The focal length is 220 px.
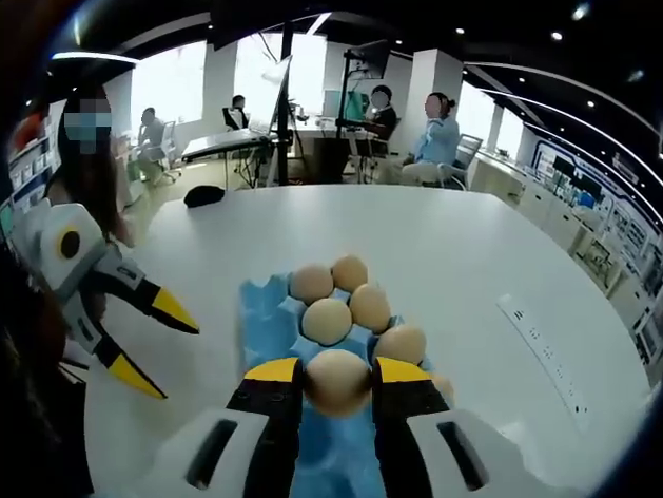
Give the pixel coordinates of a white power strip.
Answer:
[544,344]

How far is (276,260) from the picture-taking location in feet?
1.000

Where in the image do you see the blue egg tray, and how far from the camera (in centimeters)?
(268, 311), 20.0 centimeters

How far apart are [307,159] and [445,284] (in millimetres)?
2272

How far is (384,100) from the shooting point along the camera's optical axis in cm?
204.2

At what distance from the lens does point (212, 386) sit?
0.151 m

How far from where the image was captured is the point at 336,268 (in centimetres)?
23.1

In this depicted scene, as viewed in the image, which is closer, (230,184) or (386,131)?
(386,131)

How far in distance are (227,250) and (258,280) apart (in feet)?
0.289

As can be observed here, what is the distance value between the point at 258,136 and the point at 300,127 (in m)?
1.737

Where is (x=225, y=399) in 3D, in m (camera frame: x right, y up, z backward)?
(-0.094, -0.130, -0.145)

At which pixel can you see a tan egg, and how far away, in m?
(338,379), 0.094 m

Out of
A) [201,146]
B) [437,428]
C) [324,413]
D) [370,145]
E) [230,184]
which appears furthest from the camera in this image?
[230,184]

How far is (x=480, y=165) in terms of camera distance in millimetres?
2240

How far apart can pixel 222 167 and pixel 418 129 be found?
3.538 m

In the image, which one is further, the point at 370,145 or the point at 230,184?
the point at 230,184

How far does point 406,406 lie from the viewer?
60 mm

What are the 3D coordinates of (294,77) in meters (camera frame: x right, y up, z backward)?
(-0.694, 3.148, -3.142)

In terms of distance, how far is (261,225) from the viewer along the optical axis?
38.0 cm

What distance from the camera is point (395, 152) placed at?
13.740 feet
